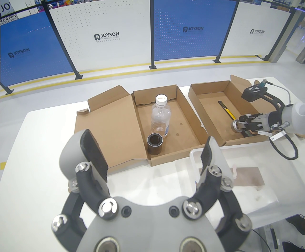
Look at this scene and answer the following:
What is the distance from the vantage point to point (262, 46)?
2.318m

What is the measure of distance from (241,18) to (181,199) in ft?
10.601

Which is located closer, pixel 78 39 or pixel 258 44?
pixel 78 39

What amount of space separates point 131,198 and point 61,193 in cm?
22.8

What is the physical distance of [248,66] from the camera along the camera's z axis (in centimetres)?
236.8

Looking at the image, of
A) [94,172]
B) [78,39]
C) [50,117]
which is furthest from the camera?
[78,39]

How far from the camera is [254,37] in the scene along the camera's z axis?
2.147 m

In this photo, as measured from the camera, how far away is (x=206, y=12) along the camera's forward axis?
5.705ft

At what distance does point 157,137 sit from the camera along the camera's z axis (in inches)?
14.79

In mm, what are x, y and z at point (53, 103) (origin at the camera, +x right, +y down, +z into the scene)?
(-1621, -457, 1818)

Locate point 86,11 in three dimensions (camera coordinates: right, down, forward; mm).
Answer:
(-929, -1727, 1500)

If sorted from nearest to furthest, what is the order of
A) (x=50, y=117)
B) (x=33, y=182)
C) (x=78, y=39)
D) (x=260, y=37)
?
(x=33, y=182) < (x=50, y=117) < (x=78, y=39) < (x=260, y=37)

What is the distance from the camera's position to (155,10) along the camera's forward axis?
1638 millimetres

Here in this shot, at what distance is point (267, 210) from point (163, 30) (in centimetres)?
253.1

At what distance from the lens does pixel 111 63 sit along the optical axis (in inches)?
85.22

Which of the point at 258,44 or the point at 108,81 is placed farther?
the point at 258,44

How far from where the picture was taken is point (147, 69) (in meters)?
2.269

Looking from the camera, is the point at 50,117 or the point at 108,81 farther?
the point at 108,81

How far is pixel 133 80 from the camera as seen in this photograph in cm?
209.6

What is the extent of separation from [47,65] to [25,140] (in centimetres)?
235.4

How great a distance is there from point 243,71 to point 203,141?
111.52 inches

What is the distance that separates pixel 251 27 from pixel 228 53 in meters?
0.590

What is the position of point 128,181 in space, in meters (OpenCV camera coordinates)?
(-0.071, 0.162, 0.366)
